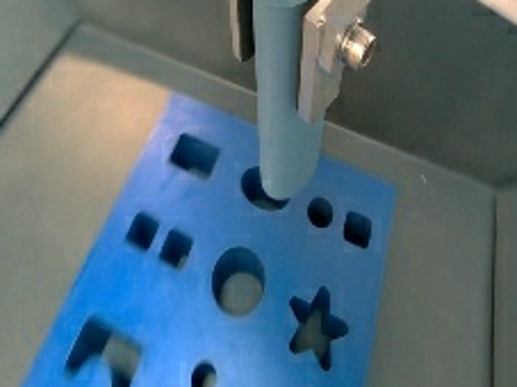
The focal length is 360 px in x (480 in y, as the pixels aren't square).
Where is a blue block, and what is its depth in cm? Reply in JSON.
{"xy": [153, 335], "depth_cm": 26.6}
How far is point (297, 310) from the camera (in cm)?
28.8
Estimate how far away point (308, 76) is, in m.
0.123
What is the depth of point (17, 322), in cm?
31.6
